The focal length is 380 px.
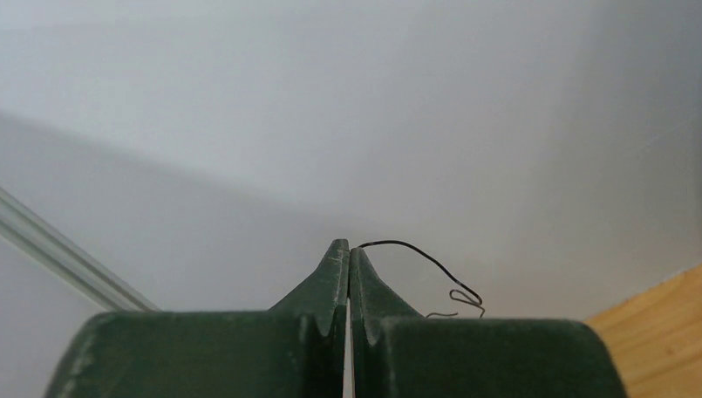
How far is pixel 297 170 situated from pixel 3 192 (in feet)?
1.242

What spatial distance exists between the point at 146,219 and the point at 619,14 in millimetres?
623

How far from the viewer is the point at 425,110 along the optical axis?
1.486ft

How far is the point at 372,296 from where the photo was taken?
0.304 feet

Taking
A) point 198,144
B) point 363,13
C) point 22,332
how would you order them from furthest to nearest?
1. point 22,332
2. point 198,144
3. point 363,13

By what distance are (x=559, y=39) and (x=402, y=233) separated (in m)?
0.297

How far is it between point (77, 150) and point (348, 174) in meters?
0.340

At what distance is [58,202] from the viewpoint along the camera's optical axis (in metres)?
0.496

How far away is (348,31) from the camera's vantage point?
416 mm

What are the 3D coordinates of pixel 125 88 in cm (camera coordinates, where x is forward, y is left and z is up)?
(43.7, 26.3, 12.8)

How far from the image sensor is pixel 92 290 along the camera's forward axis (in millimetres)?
513

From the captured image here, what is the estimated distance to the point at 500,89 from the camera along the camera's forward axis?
0.443m

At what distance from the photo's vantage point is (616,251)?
54.1 centimetres

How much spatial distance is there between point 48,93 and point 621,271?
0.803 metres

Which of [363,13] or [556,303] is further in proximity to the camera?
[556,303]

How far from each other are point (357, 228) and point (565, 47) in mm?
330

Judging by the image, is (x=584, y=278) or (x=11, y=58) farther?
(x=584, y=278)

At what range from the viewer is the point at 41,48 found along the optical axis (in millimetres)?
417

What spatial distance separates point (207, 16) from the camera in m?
0.406

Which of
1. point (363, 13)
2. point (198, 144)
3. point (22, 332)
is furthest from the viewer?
point (22, 332)

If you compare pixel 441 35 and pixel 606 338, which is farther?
pixel 606 338

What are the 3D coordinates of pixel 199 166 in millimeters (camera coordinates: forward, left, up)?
(478, 193, 41)

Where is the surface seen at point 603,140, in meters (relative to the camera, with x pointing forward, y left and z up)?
(0.470, -0.319, 0.074)
